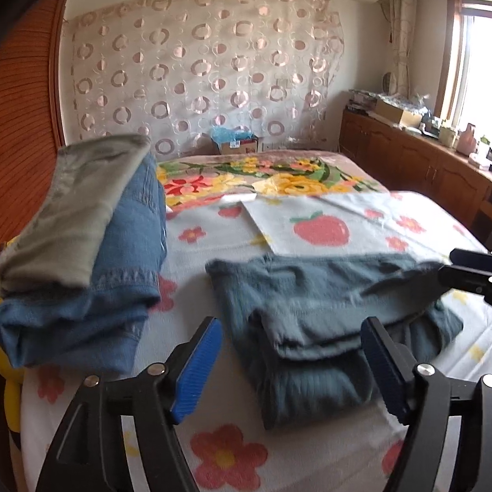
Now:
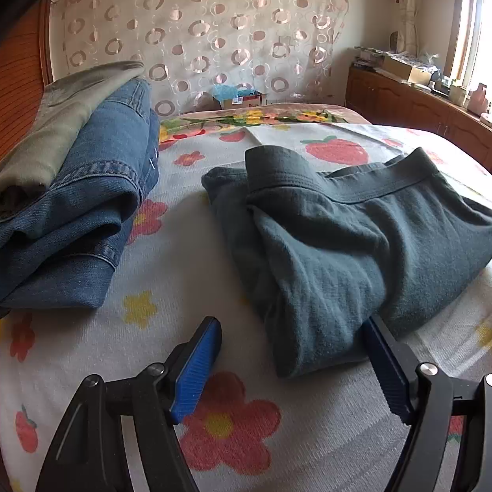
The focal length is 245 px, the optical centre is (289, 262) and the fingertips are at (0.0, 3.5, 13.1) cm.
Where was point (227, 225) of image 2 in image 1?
[227, 313]
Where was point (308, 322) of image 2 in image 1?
[285, 397]
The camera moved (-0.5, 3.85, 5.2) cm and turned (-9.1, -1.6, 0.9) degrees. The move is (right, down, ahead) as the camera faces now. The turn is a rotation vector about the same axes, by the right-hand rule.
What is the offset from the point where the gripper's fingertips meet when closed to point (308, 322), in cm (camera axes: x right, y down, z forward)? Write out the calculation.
Match in image 1: (285, 397)
Lens distortion: too large to triangulate
Depth by eye: about 10.6 cm
Right of the camera = (x - centre x) * depth / focal length = (308 - 289) * 10.6 / 245 = 0.8 cm
Down from the camera = (y - centre y) * depth / focal length = (322 - 262) * 10.6 / 245 = 2.6 cm
From the fingertips = (right, down, depth) - fingertips = (0.8, 2.6, 10.6) - (0.0, 3.5, 13.1) = (0.8, -0.9, -2.5) cm
Between the fingers? maybe
